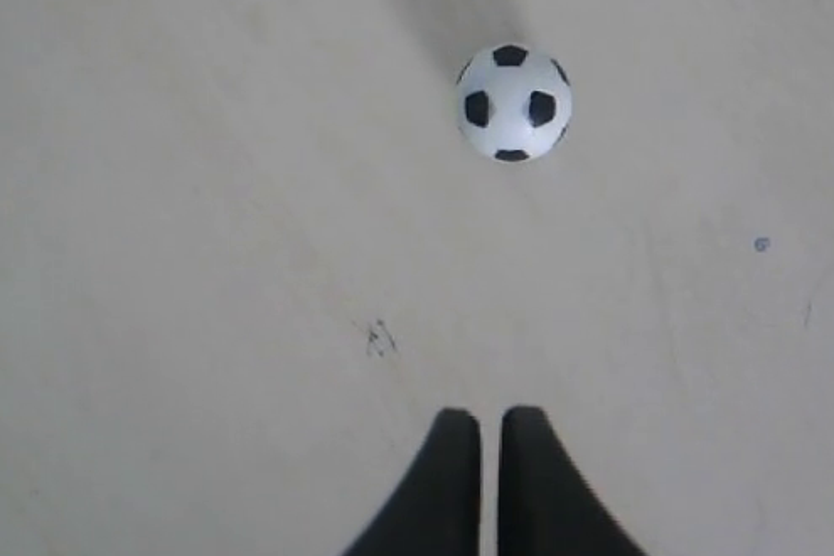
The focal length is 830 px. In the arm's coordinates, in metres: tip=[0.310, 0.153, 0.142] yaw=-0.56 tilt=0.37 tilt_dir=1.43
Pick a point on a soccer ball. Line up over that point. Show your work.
Soccer ball: at (516, 100)
Going straight down, the gripper lands at: (557, 338)
Error right in the picture: about -0.011 m
Error up in the picture: about 0.070 m
Picture right, in the arm's axes = (cos(yaw), sin(yaw)) = (cos(-0.56), sin(-0.56)) = (0.847, -0.531)
Picture up, in the arm's axes = (-sin(yaw), cos(yaw)) = (0.531, 0.847)
Move = error right * picture right + error up * picture up = -0.011 * (0.847, -0.531) + 0.070 * (0.531, 0.847) = (0.028, 0.065) m
Goal = tip + move = (0.310, 0.153) + (0.028, 0.065) = (0.338, 0.218) m
Length of the move = sqrt(0.028^2 + 0.065^2) = 0.071 m
Lined up before moving (within 0.02 m)? 0.071 >= 0.02, so no
